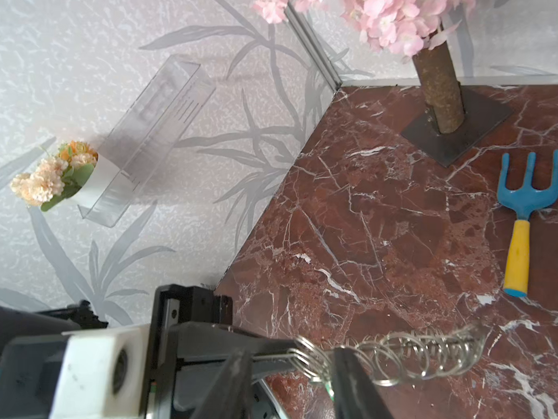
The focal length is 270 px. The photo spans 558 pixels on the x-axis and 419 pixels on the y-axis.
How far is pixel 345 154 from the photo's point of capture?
0.69 meters

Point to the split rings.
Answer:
[414,352]

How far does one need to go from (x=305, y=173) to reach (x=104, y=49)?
1.665 ft

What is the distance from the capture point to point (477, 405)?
346 millimetres

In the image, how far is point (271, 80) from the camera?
75.8 cm

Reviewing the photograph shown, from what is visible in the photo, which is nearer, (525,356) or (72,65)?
(525,356)

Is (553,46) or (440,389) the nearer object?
(440,389)

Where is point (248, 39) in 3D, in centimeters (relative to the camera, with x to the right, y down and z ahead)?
(-7.7, -40.6, 69.0)

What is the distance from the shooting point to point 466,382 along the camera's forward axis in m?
0.36

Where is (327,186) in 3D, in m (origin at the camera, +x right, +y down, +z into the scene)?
(0.122, -0.055, 0.678)

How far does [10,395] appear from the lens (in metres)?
0.11

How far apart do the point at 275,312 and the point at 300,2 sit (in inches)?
21.12

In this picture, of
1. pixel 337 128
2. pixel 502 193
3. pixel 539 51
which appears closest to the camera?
pixel 502 193

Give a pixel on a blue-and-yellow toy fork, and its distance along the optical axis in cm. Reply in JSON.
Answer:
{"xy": [524, 210], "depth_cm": 38.7}

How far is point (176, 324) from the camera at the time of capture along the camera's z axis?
0.19 metres

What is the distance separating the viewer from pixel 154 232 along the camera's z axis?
71.6cm

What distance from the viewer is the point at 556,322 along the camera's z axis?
0.33 meters

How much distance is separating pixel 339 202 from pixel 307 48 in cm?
44.7

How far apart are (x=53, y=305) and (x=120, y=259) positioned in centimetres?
15.7
